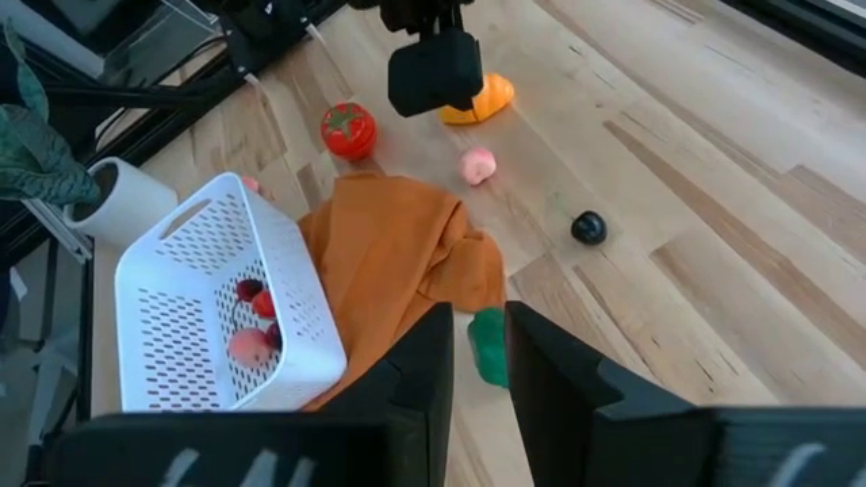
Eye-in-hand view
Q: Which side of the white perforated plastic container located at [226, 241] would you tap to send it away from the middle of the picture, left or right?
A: Right
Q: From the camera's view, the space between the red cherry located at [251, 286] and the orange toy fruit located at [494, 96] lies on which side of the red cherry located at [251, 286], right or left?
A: Right
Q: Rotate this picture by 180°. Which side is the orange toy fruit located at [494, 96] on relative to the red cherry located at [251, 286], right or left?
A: Left
